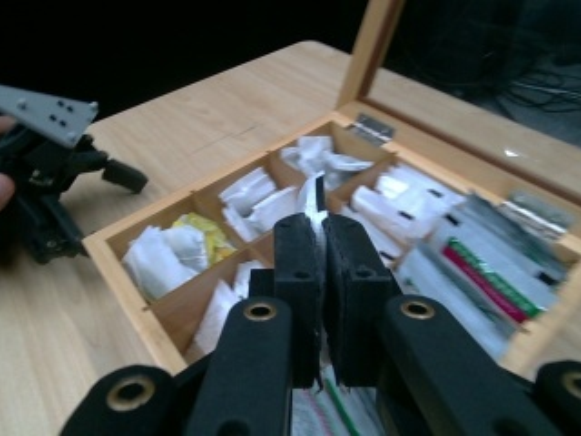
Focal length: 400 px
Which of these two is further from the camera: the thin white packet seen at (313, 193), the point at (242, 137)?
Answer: The point at (242, 137).
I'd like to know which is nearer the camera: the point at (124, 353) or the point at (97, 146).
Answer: The point at (124, 353).
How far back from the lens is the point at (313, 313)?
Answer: 7.6 centimetres.
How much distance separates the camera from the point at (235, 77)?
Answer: 57.8 centimetres.
